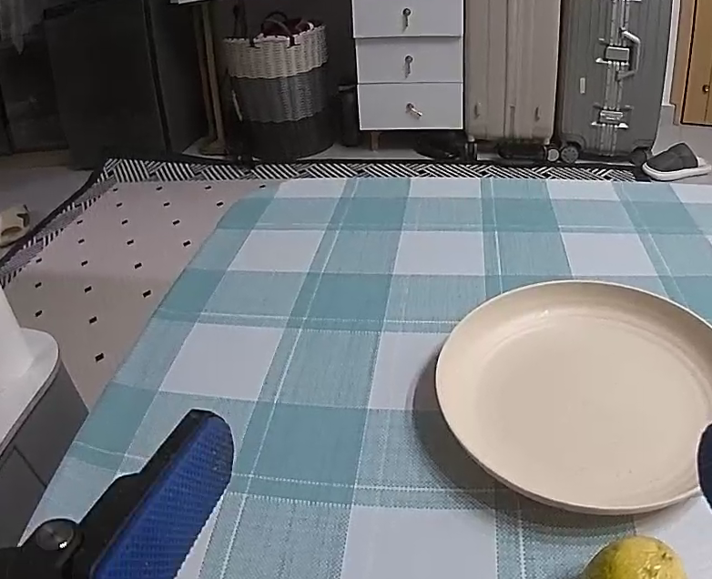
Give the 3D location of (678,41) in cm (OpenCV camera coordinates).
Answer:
(127.0, -100.8, 182.6)

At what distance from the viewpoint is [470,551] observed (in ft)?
0.848

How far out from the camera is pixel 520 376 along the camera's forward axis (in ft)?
1.147

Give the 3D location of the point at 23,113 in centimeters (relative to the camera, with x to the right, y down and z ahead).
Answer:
(-156.0, -74.7, 214.3)

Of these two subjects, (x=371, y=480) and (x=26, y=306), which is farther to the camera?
(x=26, y=306)

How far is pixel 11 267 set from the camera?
1.485 meters

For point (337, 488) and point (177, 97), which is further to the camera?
point (177, 97)

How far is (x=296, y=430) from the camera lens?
1.121 feet

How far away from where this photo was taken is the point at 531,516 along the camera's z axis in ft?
0.885

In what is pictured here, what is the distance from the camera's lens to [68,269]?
1440 mm

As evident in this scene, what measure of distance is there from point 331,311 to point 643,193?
37.4 centimetres

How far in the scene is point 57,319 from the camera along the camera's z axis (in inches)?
49.75

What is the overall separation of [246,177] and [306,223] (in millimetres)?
1323

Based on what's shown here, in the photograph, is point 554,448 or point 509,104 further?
point 509,104

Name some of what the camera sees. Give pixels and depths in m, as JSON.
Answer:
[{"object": "cream plate", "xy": [594, 395], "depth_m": 0.328}, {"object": "teal-and-white checked cloth", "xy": [316, 321], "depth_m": 0.428}]

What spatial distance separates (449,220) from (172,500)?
1.566 feet

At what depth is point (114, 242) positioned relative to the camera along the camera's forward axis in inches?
60.75

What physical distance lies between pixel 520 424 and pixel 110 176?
2003 mm
